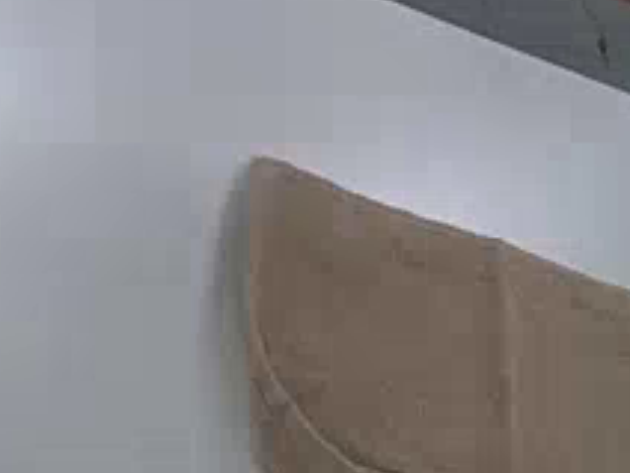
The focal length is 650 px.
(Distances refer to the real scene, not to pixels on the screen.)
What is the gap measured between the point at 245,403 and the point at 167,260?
0.093m

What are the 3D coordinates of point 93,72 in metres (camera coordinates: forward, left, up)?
(0.405, 0.146, 0.108)

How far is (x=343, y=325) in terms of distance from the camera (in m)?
0.411

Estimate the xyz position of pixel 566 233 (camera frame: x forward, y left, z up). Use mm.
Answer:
(535, -189, 3)

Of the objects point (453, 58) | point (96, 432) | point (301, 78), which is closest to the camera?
point (96, 432)

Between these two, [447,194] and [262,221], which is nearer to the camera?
[262,221]

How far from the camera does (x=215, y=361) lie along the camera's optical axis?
0.364 m

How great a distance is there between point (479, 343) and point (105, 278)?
25.0cm

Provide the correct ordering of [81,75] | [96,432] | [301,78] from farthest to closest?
[301,78] > [81,75] > [96,432]

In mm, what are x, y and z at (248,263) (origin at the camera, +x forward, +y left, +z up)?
(400, 43, -17)

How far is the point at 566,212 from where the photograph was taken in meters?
0.545

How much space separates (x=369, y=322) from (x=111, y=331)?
0.537 feet

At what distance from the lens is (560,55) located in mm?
2127

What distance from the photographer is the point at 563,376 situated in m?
0.471

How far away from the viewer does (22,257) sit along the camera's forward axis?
337mm

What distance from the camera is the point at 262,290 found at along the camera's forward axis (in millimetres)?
397

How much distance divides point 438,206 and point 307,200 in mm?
106

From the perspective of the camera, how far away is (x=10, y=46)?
0.385 metres

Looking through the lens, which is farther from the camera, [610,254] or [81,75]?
[610,254]

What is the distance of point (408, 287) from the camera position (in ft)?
1.466

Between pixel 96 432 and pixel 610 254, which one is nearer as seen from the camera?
pixel 96 432

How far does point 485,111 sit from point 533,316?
0.175m

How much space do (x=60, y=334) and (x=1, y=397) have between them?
1.72 inches
